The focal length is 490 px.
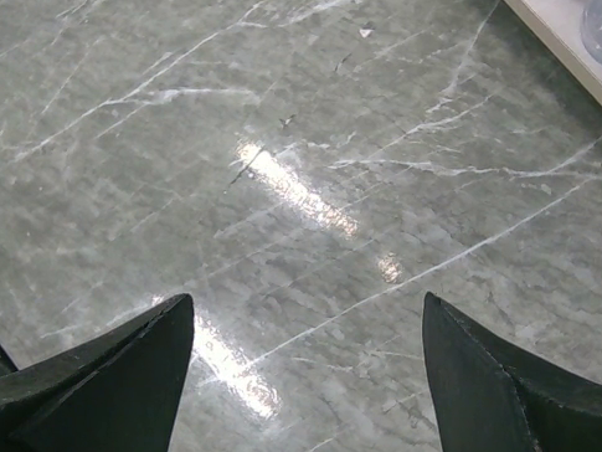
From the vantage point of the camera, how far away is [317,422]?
1.129ft

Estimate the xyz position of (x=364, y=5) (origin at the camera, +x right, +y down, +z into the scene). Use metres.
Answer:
(0.056, -0.195, 0.438)

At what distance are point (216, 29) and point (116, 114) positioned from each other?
12.5 centimetres

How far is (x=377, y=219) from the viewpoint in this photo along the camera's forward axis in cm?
37.7

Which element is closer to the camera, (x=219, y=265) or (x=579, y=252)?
(x=579, y=252)

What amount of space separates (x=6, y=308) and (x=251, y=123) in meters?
0.272

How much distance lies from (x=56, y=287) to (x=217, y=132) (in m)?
0.196

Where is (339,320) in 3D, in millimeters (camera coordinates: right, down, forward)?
(29, 71, 362)

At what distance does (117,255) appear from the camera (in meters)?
0.426

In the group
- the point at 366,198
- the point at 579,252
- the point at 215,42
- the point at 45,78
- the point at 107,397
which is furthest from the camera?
the point at 45,78

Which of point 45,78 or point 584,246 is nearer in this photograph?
point 584,246

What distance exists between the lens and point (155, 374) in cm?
11.6

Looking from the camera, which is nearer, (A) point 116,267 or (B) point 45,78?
(A) point 116,267

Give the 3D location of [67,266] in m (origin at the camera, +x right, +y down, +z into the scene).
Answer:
(-0.205, 0.036, 0.436)

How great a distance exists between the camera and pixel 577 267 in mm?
331

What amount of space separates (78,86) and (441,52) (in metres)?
0.346

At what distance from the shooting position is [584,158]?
351mm

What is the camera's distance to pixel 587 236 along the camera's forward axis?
33.5 centimetres

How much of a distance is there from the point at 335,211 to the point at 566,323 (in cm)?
18.4

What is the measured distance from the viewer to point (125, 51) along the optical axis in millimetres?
491

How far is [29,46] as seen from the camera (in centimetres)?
52.6

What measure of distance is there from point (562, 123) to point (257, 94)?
25.1 cm

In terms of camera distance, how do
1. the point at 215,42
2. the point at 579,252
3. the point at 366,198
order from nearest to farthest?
1. the point at 579,252
2. the point at 366,198
3. the point at 215,42
